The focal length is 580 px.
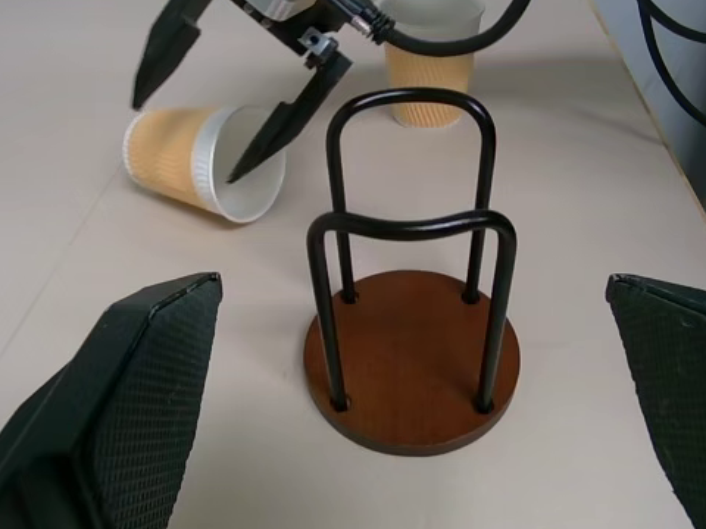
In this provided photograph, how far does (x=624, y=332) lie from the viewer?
0.099m

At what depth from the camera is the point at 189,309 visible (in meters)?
0.088

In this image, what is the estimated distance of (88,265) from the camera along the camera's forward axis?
0.345 metres

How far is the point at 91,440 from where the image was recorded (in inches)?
2.39

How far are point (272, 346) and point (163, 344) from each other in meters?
0.219

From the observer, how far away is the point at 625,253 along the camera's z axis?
0.321m

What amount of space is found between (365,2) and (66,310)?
0.766 ft

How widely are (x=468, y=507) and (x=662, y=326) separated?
0.565 ft

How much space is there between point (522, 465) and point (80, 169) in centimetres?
35.4

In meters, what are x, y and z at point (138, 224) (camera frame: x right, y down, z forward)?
(-0.137, -0.026, 0.367)

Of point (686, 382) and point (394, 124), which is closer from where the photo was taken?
point (686, 382)

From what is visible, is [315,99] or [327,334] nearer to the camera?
[327,334]

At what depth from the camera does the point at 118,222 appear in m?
0.370

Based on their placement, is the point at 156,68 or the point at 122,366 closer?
the point at 122,366

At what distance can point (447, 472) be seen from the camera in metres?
0.244

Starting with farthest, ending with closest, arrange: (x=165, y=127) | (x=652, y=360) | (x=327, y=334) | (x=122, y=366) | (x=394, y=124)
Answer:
(x=394, y=124), (x=165, y=127), (x=327, y=334), (x=652, y=360), (x=122, y=366)

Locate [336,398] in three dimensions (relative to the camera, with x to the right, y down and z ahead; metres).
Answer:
(-0.007, 0.057, 0.246)

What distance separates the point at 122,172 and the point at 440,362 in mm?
272

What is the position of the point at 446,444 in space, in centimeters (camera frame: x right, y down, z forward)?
(3.8, 7.4, 23.8)

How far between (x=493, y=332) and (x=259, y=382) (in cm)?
12.4

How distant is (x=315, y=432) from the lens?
0.262 meters

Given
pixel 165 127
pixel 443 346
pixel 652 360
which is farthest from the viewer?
pixel 165 127

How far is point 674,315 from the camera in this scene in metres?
0.083
